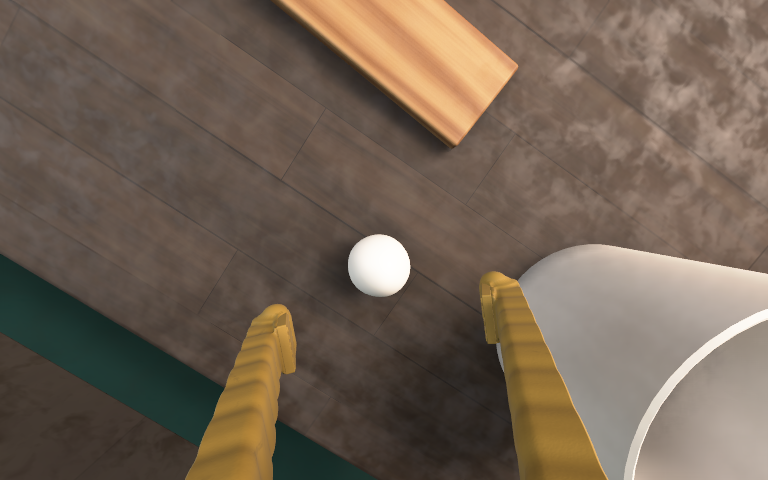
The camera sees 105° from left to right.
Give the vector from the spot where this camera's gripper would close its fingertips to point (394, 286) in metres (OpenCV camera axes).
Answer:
(0.012, 0.006, 0.169)

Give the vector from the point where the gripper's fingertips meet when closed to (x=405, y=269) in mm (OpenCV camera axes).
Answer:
(28, -15, 179)

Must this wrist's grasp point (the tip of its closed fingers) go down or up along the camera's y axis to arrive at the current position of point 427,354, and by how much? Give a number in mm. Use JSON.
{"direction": "down", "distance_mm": 135}

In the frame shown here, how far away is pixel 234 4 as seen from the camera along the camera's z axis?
1.399 feet

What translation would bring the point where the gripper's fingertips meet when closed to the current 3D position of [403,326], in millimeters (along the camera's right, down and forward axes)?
(30, 86, 259)

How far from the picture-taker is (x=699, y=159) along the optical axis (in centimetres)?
45.5

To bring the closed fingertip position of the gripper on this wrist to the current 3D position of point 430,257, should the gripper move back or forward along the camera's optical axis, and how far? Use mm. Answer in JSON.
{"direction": "forward", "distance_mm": 245}

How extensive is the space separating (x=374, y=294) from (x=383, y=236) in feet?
0.267

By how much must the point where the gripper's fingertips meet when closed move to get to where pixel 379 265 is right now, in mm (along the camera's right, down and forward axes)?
(-8, -23, 156)

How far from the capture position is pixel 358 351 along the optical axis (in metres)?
0.490

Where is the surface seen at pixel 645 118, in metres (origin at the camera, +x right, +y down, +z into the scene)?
(0.397, -0.184, 0.447)

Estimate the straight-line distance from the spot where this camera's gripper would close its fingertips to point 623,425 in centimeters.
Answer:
21.1

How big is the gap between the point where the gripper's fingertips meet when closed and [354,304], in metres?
0.263

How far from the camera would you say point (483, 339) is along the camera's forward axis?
489 millimetres

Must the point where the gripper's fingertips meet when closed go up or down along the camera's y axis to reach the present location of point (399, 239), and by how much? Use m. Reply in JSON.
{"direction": "up", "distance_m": 0.057}

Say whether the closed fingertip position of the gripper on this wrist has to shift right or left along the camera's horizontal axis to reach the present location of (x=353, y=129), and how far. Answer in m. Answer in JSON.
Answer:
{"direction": "left", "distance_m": 0.048}

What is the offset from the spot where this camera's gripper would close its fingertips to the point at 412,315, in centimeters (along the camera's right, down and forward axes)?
(4.5, 6.8, 25.6)

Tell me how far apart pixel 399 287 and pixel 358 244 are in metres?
0.082

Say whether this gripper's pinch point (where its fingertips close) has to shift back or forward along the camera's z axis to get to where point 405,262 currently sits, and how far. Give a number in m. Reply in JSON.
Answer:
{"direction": "forward", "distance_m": 0.180}

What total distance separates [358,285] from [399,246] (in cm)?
7.8
